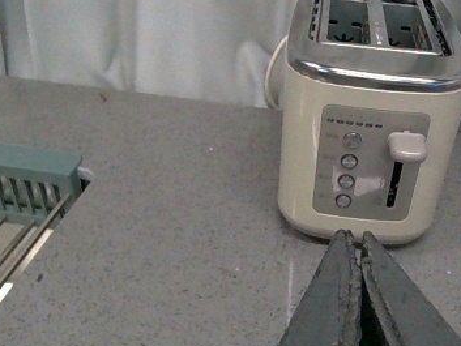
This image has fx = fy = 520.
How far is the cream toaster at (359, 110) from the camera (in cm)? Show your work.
True size ~ 14.5 cm
Edges: (279, 103), (458, 120)
Size in the image = sqrt((458 - 279)**2 + (120 - 103)**2) = 180 px
Depth = focal length * true size / size in the image = 520 * 14.5 / 180 = 41.9 cm
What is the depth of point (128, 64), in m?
0.699
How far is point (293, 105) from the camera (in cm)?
41.8
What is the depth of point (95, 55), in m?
0.687
